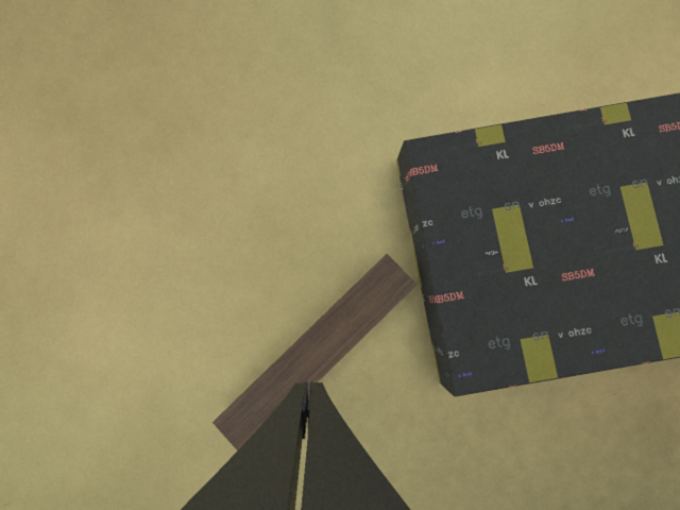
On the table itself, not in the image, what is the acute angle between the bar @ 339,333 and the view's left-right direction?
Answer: roughly 44°
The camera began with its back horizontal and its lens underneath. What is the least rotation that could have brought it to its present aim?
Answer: roughly 6°
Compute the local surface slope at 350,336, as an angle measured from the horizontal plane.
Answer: roughly 0°
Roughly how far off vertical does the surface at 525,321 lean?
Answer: roughly 90°
